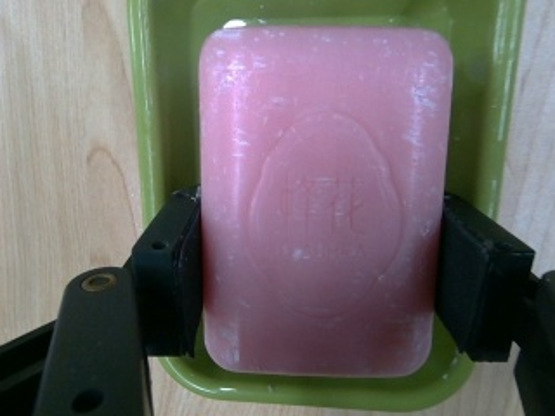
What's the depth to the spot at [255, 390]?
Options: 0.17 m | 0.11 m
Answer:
0.11 m
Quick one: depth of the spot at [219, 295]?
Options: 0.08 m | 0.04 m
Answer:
0.08 m
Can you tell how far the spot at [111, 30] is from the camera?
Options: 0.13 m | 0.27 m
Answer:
0.13 m
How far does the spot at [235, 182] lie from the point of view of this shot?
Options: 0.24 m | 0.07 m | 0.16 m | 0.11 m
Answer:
0.07 m
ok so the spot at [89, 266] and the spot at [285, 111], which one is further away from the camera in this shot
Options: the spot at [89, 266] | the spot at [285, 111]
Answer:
the spot at [89, 266]
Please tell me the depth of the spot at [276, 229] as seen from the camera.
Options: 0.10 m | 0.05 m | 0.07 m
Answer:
0.07 m
